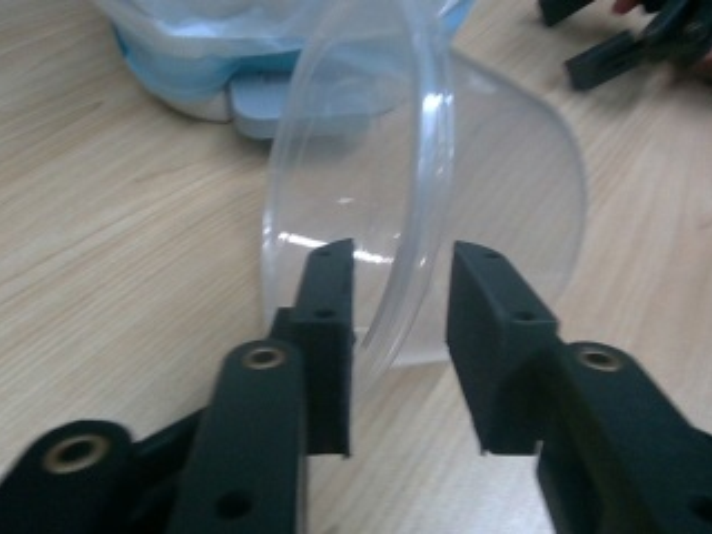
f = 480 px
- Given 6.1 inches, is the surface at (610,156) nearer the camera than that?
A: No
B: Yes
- A
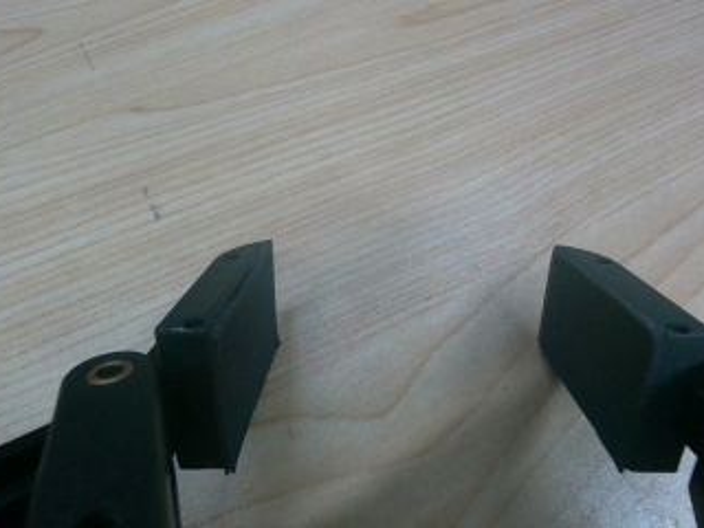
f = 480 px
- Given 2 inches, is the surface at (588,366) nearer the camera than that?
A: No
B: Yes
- A
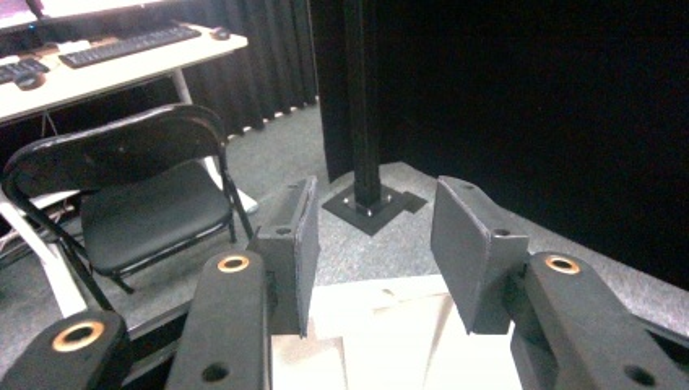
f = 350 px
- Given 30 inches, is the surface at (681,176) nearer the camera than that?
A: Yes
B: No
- B
